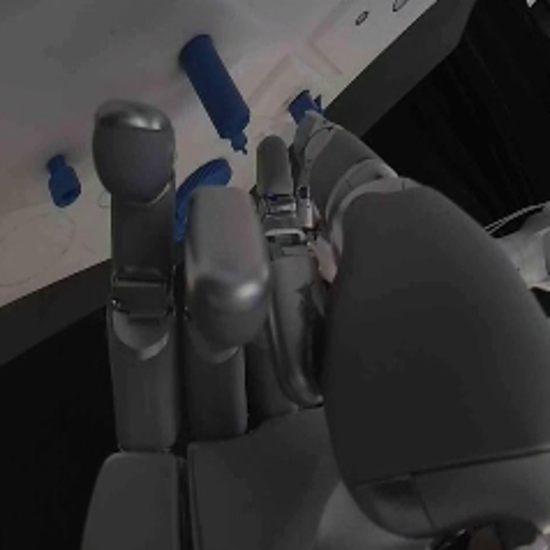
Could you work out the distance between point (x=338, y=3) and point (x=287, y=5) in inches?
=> 2.0
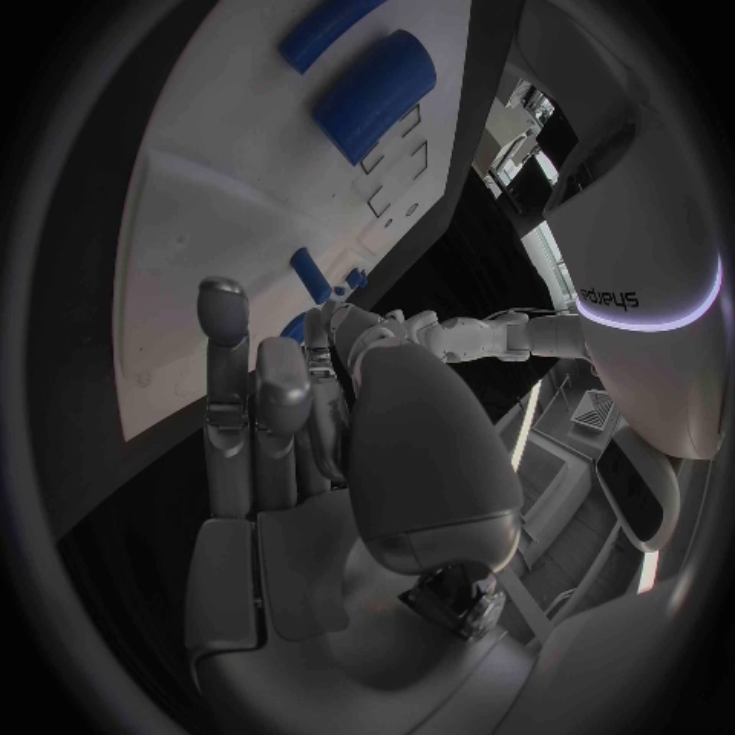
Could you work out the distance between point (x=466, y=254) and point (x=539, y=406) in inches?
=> 86.6
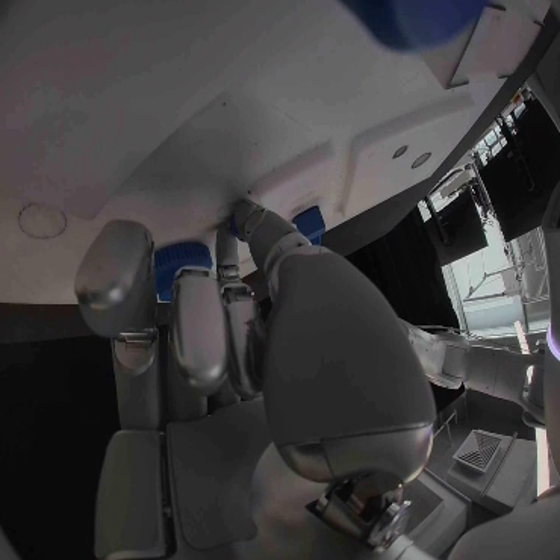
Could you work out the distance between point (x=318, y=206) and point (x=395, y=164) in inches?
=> 2.9
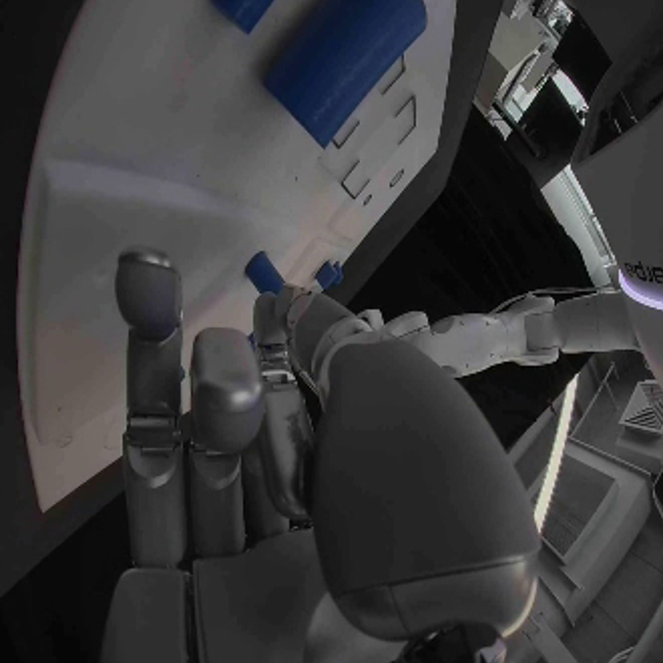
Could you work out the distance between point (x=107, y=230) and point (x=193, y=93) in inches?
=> 1.8
